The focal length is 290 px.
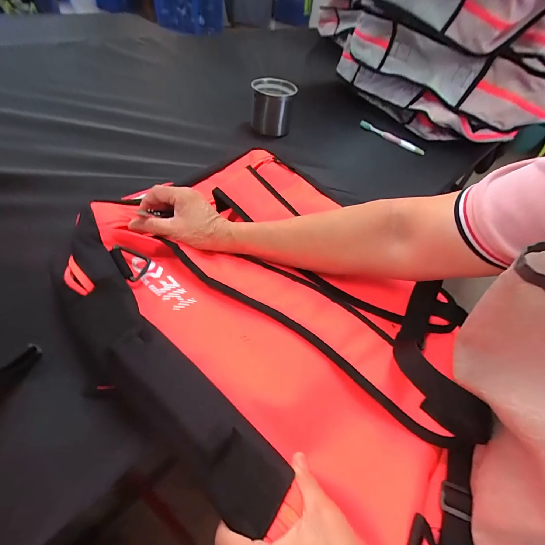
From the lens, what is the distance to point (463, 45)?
2.083ft

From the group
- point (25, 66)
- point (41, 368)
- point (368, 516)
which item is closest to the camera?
point (368, 516)

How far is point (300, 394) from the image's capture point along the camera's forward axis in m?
0.30

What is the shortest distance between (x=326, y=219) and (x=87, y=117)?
62.8cm

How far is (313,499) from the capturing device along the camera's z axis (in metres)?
0.23

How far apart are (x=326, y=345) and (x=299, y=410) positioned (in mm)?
74

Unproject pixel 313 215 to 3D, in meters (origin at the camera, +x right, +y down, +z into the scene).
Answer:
(0.052, -0.072, 0.364)

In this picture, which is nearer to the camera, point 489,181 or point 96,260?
point 489,181

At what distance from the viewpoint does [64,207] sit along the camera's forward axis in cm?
45.6

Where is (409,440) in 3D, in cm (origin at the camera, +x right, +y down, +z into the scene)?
(13.5, 16.6, 28.3)

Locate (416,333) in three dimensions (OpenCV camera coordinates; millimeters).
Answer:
(184, 78, 368)

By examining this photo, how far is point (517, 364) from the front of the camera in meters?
0.21

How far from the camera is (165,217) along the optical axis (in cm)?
37.4

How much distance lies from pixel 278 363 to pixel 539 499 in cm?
20.6

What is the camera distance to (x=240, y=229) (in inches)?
14.95

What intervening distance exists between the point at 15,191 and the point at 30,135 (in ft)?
0.69

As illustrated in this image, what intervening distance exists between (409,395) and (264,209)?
307 millimetres

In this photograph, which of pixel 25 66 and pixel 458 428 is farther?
pixel 25 66

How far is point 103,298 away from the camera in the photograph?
0.29m

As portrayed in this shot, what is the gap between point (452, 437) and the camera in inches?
10.38

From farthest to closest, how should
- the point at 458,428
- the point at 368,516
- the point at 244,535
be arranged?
the point at 458,428
the point at 368,516
the point at 244,535

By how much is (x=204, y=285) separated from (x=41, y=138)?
0.51m

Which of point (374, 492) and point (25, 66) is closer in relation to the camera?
point (374, 492)
